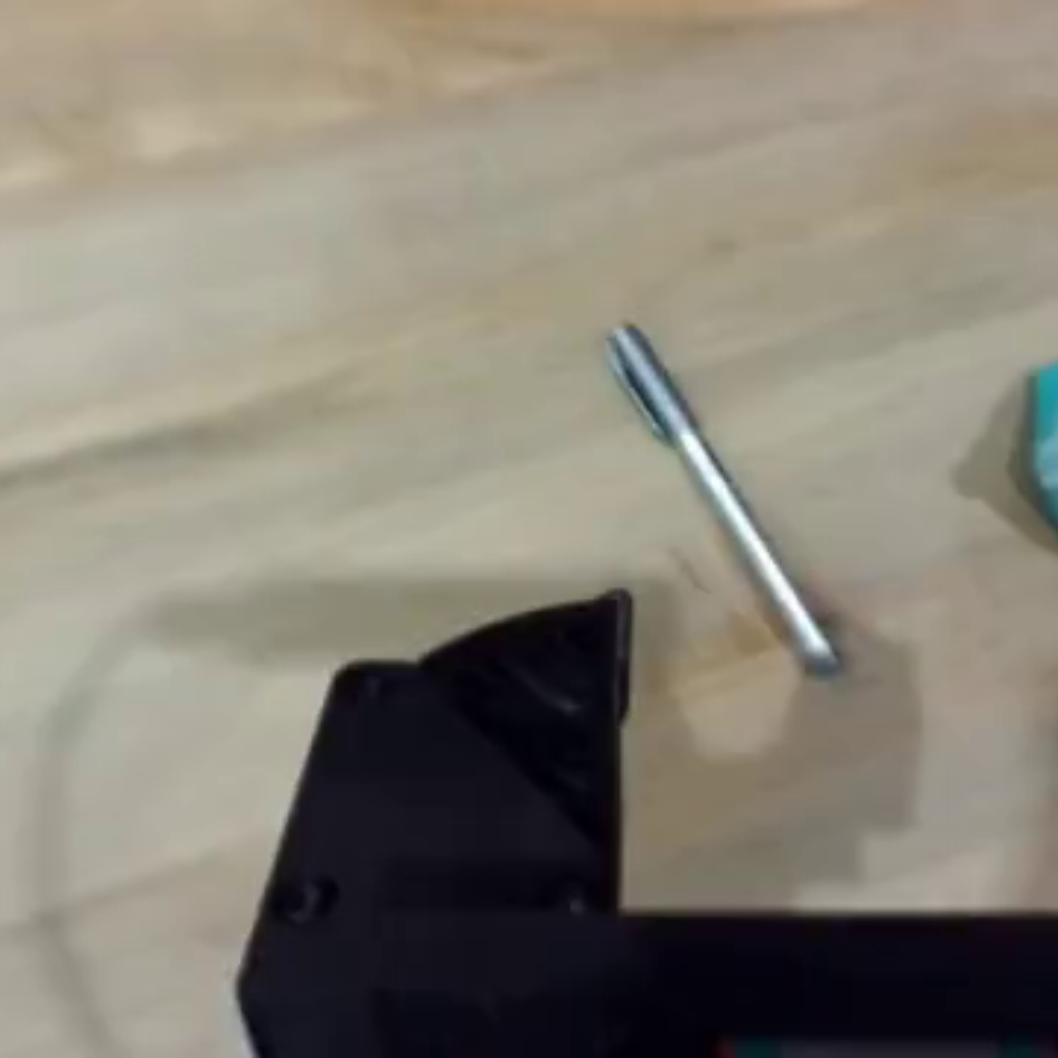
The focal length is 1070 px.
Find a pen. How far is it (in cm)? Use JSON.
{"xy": [645, 380], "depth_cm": 37.4}
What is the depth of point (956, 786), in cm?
38.3
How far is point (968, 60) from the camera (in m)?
0.424
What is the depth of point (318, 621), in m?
0.353
